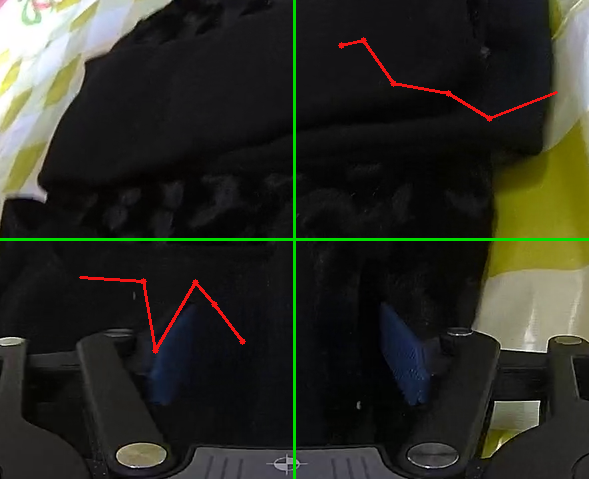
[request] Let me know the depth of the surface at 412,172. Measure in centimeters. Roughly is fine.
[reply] approx. 19 centimeters
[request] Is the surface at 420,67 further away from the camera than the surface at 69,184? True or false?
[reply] false
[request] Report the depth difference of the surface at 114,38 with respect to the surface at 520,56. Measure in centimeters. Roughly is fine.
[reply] approx. 27 centimeters
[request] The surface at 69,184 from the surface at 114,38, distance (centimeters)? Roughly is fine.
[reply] approx. 20 centimeters
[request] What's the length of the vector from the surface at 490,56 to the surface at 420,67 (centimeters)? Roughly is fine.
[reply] approx. 3 centimeters
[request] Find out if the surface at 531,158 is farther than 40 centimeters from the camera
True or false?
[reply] false
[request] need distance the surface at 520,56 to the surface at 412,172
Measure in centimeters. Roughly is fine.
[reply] approx. 7 centimeters
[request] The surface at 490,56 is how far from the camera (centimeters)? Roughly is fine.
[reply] approx. 18 centimeters
